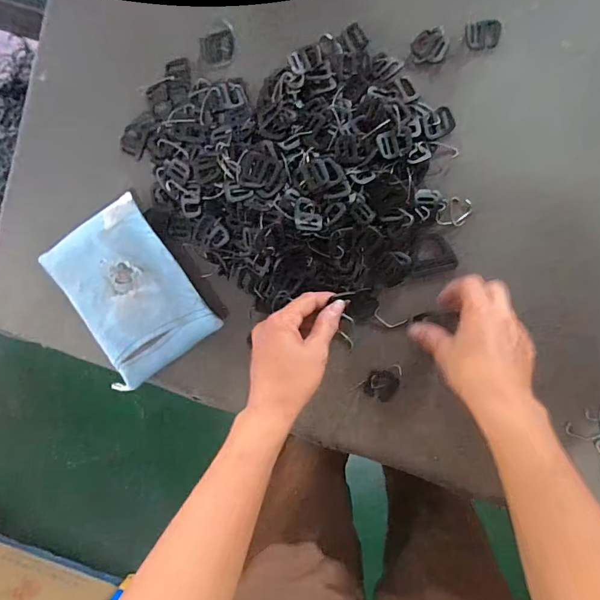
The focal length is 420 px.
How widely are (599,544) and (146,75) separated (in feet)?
1.946

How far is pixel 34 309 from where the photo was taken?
18.77 inches

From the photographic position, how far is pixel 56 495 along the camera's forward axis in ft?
3.902

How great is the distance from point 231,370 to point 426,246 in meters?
0.242

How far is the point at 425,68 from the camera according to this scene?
1.305ft

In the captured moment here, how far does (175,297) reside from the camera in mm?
418

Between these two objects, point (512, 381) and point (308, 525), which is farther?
point (308, 525)

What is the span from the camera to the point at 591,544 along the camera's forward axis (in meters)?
0.249

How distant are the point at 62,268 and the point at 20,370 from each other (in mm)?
988

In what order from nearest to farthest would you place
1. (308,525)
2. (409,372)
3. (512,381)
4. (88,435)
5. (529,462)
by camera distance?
(529,462)
(512,381)
(409,372)
(308,525)
(88,435)

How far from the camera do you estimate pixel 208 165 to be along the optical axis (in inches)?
15.80

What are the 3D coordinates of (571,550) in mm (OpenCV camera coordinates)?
(163, 150, 250)

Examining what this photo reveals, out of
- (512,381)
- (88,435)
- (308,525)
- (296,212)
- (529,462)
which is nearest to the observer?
(529,462)

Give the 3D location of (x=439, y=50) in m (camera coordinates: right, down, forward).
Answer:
(0.130, -0.233, 0.394)

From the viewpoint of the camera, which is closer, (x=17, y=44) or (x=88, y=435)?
(x=17, y=44)

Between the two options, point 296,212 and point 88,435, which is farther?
point 88,435

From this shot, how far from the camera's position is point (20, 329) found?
474 mm

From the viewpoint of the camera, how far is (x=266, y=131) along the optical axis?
15.46 inches

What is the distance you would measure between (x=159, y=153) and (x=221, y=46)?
0.121 m

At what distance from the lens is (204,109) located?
1.344 ft

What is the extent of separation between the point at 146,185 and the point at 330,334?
0.249m

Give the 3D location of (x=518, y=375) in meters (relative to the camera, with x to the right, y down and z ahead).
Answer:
(0.164, 0.056, 0.314)

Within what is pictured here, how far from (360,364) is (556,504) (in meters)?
0.205
